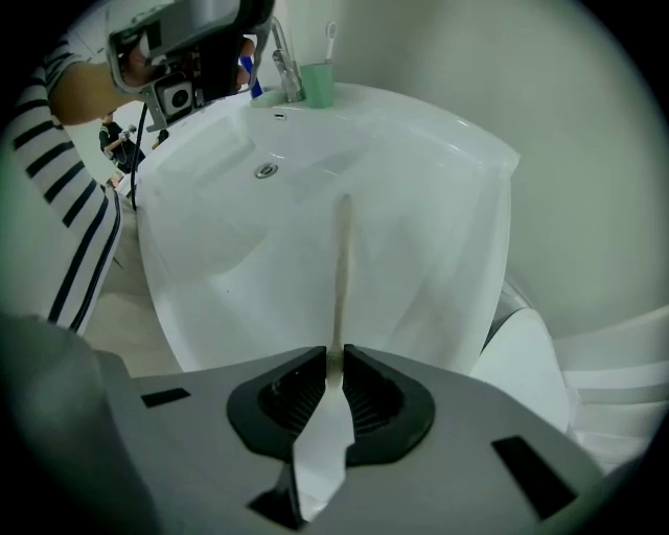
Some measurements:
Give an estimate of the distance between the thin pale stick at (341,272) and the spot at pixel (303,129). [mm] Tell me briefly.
Around 376 millimetres.

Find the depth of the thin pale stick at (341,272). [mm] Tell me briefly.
The camera is 137 millimetres from the thin pale stick at (341,272).

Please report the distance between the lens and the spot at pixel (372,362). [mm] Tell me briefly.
Estimated at 78 millimetres.

